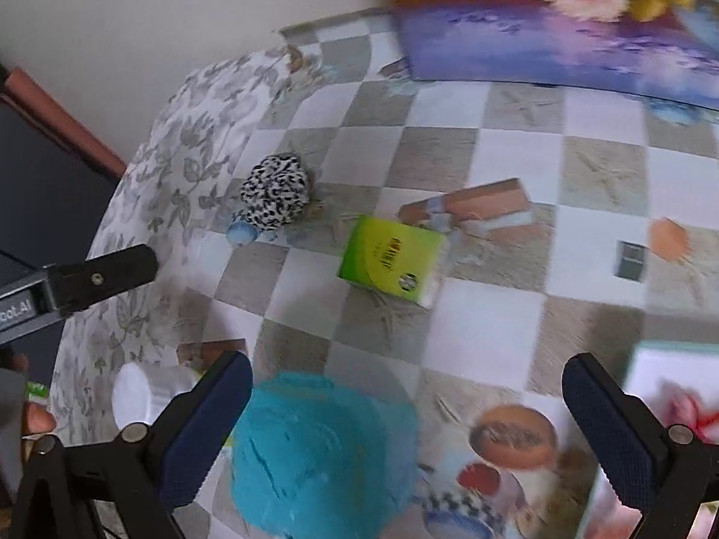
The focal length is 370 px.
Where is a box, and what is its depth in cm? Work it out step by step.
Location: (391, 257)
Edges: (384, 292), (407, 225)
Apparent size = sqrt((407 - 384)^2 + (292 - 225)^2) = 71 px
True size: about 4.6 cm
Distance from the camera = focal length * true size / apparent size = 370 * 4.6 / 71 = 24.0 cm
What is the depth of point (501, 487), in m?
0.183
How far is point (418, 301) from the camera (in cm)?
22.6
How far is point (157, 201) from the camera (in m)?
0.411
